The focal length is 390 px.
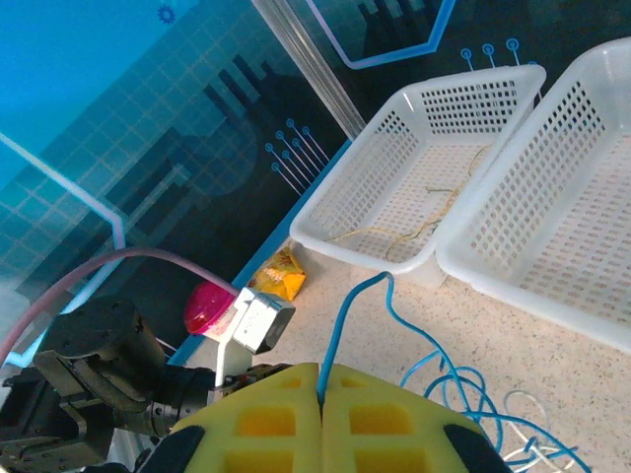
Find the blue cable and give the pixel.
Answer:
[340,325]

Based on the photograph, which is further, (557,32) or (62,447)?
(557,32)

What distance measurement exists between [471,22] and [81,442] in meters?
0.653

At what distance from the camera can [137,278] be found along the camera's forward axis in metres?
0.720

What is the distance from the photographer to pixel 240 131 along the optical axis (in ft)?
2.529

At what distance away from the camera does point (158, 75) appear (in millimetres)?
668

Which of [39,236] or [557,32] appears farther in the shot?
[39,236]

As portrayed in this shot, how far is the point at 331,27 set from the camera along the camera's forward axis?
717mm

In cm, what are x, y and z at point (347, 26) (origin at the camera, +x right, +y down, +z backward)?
(5.5, -38.7, -69.2)

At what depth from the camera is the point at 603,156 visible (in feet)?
1.535

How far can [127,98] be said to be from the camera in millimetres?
649

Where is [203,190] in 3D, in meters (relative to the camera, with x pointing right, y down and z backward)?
(-0.222, -0.098, -0.755)

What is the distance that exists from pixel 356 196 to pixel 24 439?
51.4 cm

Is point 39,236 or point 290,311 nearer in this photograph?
point 290,311

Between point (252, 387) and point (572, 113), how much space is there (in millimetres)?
523

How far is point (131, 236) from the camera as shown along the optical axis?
27.54 inches

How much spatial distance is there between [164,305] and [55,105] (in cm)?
39.1

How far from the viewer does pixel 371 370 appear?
48.3 centimetres
